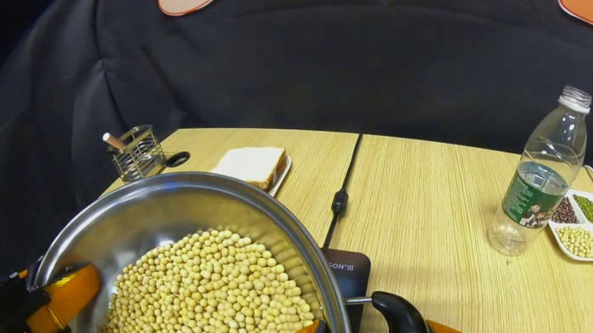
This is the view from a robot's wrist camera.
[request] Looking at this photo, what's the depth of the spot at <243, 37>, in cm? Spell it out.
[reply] fifty-six centimetres
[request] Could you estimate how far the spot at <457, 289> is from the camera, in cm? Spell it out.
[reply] twenty-two centimetres
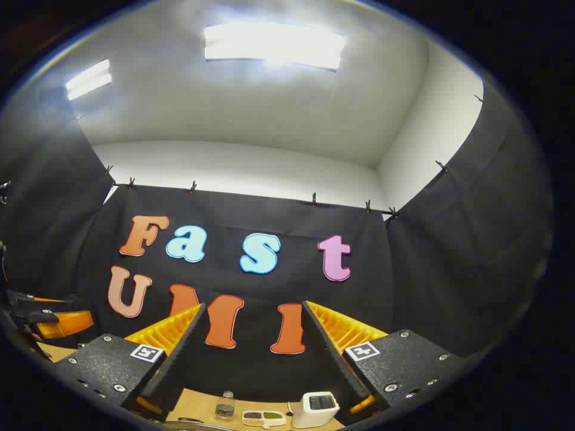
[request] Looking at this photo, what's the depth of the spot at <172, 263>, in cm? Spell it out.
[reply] seventy-four centimetres
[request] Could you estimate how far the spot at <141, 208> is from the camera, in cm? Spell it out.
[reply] eighty-five centimetres
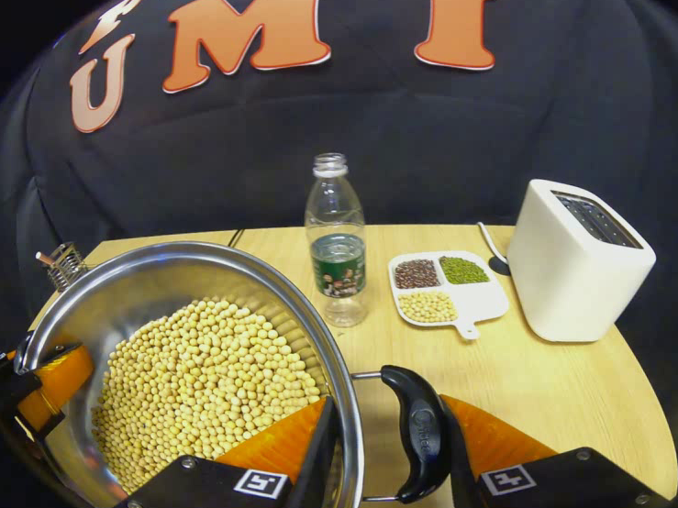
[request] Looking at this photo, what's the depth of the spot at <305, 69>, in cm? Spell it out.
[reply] forty-five centimetres
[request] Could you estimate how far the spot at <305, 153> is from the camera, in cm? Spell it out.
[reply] fifty-four centimetres
